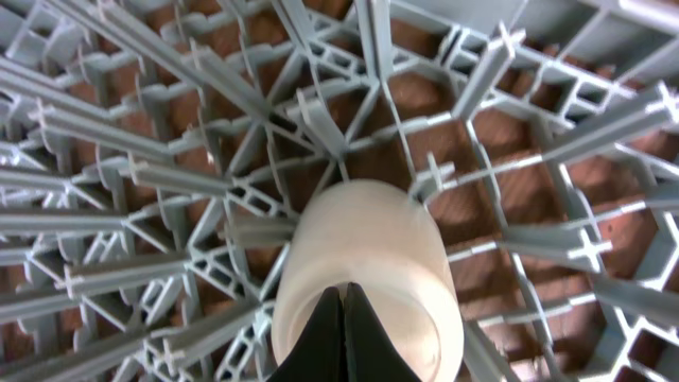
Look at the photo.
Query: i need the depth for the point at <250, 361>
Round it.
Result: 20 cm.
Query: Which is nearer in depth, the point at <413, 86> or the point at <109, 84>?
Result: The point at <413, 86>.
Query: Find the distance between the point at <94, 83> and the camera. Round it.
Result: 24 cm.
